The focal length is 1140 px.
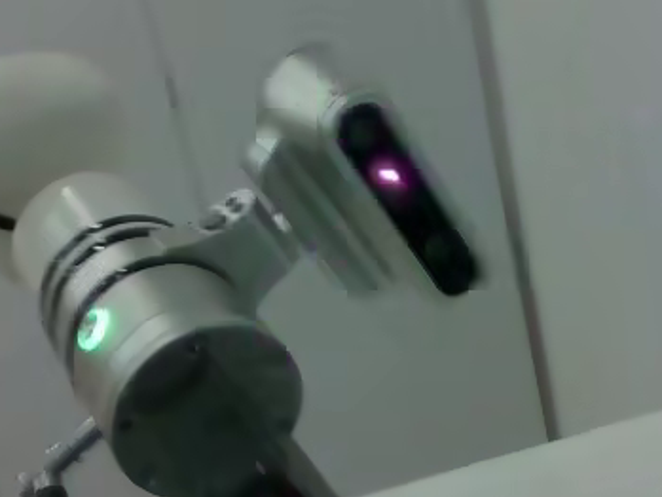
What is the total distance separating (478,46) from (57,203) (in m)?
1.010

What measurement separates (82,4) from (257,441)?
1110 mm

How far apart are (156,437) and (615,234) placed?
81.2 centimetres

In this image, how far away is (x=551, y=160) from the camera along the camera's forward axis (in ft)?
3.966

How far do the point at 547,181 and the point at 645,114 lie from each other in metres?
0.330

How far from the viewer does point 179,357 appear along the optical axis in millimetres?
323

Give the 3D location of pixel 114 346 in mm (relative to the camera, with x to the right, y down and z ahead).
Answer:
(-62, 28, 333)

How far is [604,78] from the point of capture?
99.6 centimetres

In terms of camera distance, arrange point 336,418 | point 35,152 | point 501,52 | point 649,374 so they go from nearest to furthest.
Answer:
1. point 35,152
2. point 649,374
3. point 501,52
4. point 336,418

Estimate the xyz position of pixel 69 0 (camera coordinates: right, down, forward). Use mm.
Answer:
(-296, -279, 1342)

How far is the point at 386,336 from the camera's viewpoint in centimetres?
146.6

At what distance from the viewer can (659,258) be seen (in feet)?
3.217

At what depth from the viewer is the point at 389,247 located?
1.204ft

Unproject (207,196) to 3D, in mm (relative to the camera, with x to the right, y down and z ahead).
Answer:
(-150, -63, 1410)

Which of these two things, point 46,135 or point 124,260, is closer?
point 124,260

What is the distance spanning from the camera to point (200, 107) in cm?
137.6

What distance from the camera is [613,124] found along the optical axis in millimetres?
1003

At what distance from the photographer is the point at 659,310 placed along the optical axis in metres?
1.013

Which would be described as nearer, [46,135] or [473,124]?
[46,135]

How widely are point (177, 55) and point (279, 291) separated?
0.313 metres

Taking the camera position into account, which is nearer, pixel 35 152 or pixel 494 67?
pixel 35 152

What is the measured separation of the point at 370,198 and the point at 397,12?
102.4 centimetres

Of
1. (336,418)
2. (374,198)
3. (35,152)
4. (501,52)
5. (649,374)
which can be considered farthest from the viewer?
(336,418)
